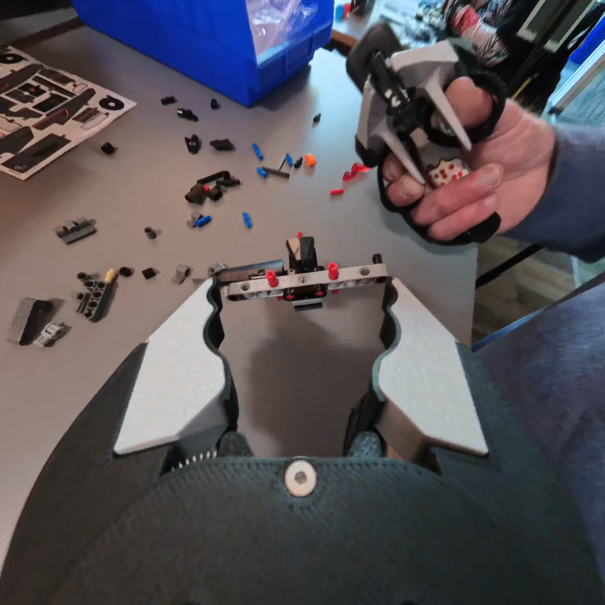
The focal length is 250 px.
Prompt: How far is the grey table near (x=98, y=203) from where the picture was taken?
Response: 22.8 cm.

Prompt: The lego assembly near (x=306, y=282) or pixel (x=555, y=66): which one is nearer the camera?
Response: The lego assembly near (x=306, y=282).

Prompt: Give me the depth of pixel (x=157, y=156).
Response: 26.3 cm.

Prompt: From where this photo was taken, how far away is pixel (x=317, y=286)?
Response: 13.3 cm.

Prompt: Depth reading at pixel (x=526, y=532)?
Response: 4.6 cm.

